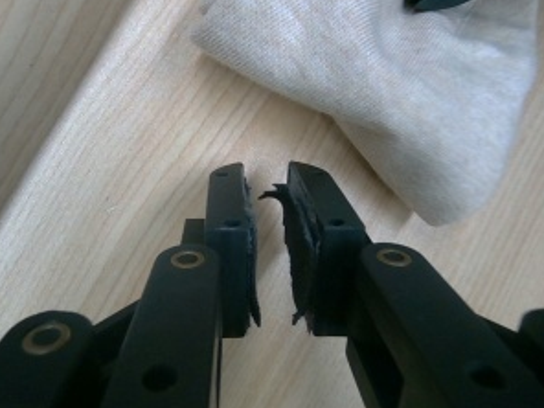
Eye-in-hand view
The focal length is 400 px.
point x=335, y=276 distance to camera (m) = 0.080
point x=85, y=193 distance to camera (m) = 0.104
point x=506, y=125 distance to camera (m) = 0.104
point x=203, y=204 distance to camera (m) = 0.112
